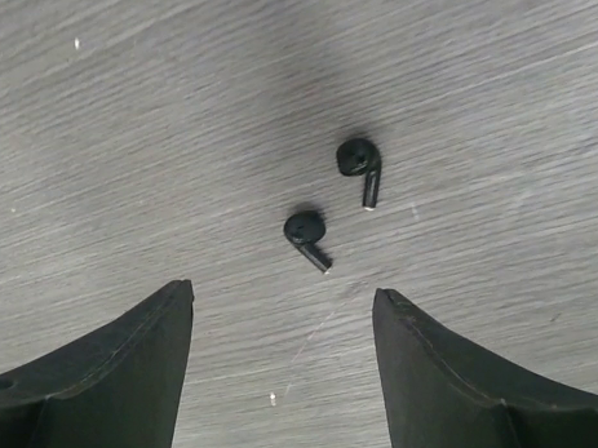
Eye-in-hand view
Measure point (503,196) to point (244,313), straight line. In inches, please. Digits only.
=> 5.1
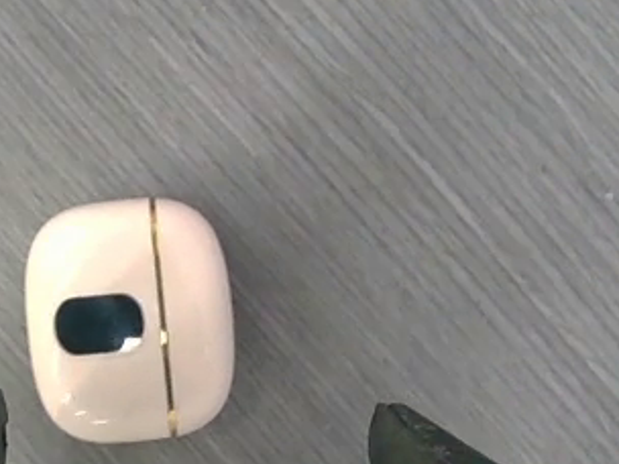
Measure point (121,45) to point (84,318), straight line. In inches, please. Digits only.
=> 2.7
